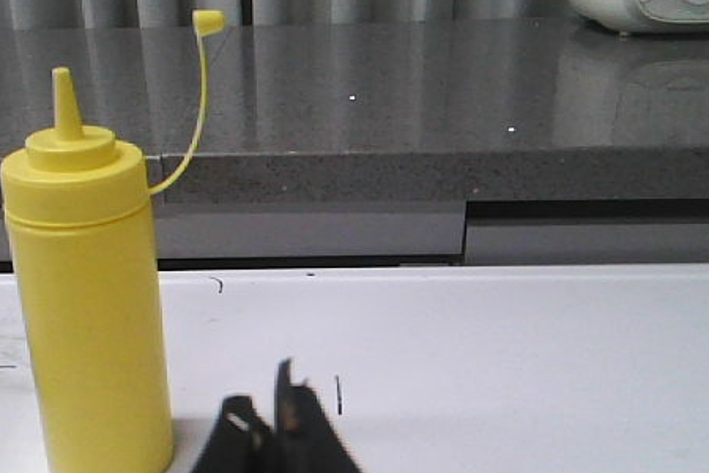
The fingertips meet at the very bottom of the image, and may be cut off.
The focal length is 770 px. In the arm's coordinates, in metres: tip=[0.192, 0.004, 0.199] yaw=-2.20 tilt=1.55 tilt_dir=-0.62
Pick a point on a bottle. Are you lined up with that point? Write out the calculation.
Bottle: pixel (85, 320)
Spot straight below the gripper: below the image
Error right in the image ≈ -0.085 m
Error up in the image ≈ 0.199 m
Image right, in the arm's axes = (cos(yaw), sin(yaw)) = (cos(-2.20), sin(-2.20)) = (-0.589, -0.808)
Image up, in the arm's axes = (-sin(yaw), cos(yaw)) = (0.808, -0.589)
Move = error right × image right + error up × image up = -0.085 × (-0.589, -0.808) + 0.199 × (0.808, -0.589) = (0.211, -0.049) m
Target = tip + move = (0.192, 0.004) + (0.211, -0.049) = (0.403, -0.045) m
Distance to move = √(0.211² + (-0.049)²) = 0.217 m
Lined up (within 0.02 m)? 0.217 ≥ 0.02, so no
